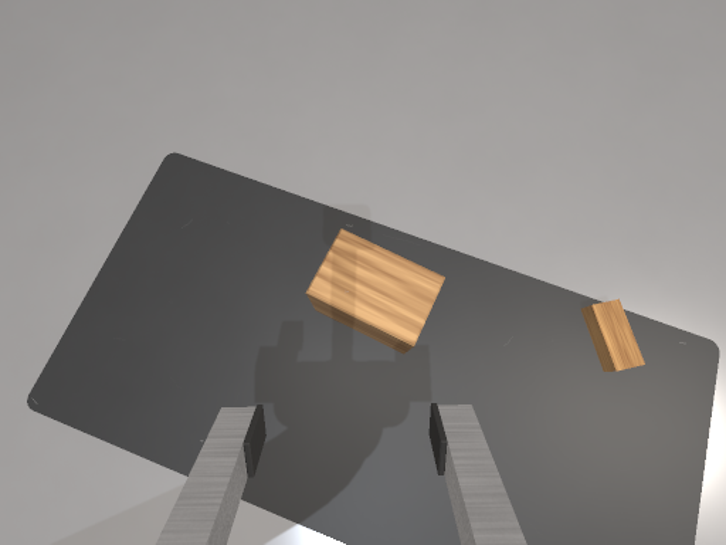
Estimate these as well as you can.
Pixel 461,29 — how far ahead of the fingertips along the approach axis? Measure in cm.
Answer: 34.7 cm ahead.
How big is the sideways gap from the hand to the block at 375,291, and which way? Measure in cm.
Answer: Just about 1.5 cm to the right.
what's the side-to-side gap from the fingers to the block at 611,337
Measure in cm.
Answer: Something like 20.1 cm to the right.
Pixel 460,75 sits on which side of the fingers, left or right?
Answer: Right, no doubt.
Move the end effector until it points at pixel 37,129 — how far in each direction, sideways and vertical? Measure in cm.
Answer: Approximately 29.8 cm to the left and 10.4 cm up.
